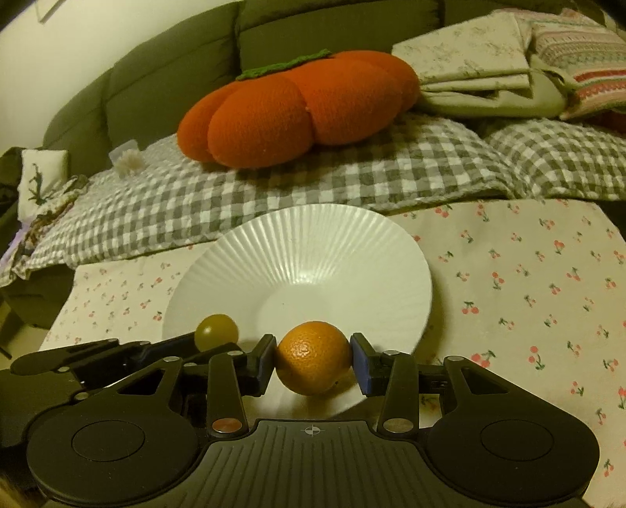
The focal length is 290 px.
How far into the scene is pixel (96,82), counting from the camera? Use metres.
0.772

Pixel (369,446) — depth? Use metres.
0.051

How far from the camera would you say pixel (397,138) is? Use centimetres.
33.6

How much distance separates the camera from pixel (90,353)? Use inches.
5.6

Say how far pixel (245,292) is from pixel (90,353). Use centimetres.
14.7

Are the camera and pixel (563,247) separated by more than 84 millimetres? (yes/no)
yes

